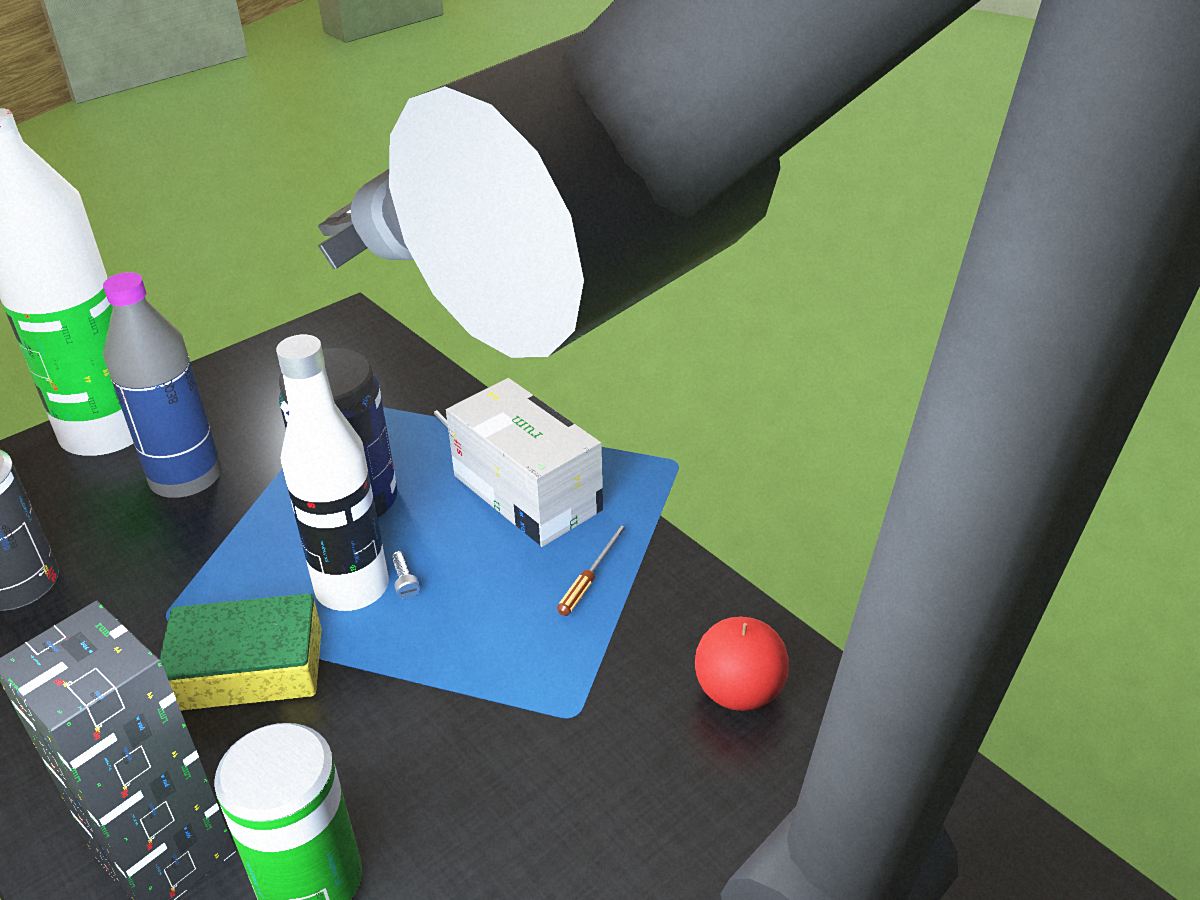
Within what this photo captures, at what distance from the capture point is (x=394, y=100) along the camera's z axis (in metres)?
3.353

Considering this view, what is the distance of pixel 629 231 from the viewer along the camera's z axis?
13.57 inches

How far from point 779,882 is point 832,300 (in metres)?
1.996

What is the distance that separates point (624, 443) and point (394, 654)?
4.106ft

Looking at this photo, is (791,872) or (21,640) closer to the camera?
(791,872)

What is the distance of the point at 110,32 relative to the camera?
334.6 cm

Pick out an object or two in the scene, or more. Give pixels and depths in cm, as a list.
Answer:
- sponge (242, 651): 83.4 cm

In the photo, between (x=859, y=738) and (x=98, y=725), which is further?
(x=98, y=725)

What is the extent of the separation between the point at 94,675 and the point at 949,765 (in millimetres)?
443

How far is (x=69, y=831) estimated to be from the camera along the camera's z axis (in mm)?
770

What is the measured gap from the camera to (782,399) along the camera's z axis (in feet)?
7.213

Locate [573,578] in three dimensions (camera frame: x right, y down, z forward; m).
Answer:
(-0.021, 0.104, 0.940)

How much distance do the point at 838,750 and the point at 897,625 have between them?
0.098 meters

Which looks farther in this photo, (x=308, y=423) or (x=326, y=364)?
(x=326, y=364)

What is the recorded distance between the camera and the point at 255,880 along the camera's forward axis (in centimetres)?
68.8

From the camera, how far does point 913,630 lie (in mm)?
441

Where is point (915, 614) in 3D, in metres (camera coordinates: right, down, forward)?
(0.119, 0.062, 0.436)

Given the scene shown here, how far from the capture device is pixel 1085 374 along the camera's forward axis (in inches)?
13.57
